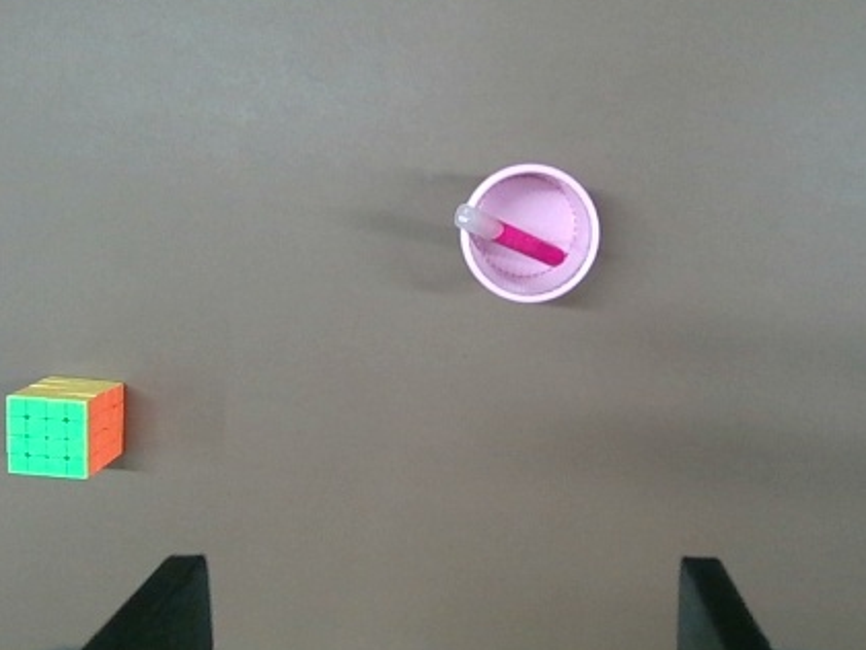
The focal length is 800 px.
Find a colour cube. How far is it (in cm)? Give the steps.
Pixel: (66, 420)
Opposite edges: (63, 476), (66, 377)
Apparent size = sqrt((66 - 63)^2 + (476 - 377)^2) = 99 px
Real size ≈ 7.6 cm
Distance = focal length * real size / apparent size = 800 * 7.6 / 99 = 61.4 cm
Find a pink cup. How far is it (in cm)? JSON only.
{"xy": [537, 200], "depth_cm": 60.4}
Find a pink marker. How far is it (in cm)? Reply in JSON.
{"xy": [474, 221], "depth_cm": 50.5}
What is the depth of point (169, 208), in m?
0.612
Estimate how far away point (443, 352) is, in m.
0.629
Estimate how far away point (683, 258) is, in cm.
61.9
